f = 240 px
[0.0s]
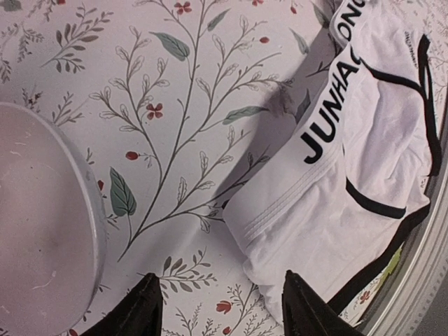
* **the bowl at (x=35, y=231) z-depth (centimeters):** 12.0
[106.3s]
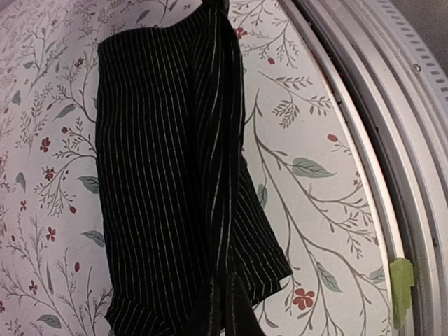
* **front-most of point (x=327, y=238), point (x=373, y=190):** point (x=327, y=238)
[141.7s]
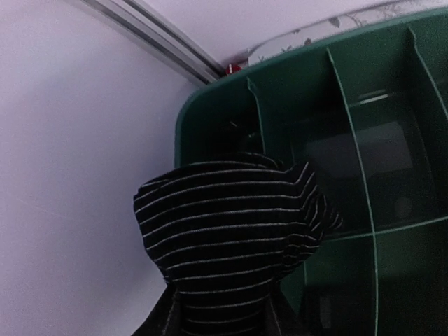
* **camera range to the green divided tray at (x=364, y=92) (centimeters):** 16.8
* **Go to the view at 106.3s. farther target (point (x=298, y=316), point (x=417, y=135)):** point (x=417, y=135)
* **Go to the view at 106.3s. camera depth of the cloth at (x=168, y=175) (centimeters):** 17.0
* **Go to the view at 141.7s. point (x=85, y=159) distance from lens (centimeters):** 16.1
